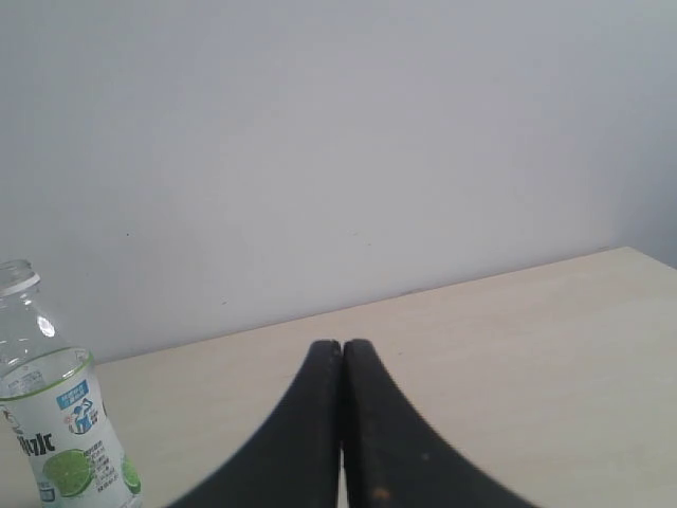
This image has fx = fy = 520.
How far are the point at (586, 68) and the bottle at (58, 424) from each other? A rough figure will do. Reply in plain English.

As the crow flies, the point at (586, 68) to the bottle at (58, 424) is 68 centimeters.

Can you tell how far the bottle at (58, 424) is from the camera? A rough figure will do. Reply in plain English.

The distance between the lens and the bottle at (58, 424) is 39 centimeters.

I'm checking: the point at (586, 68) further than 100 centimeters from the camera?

No

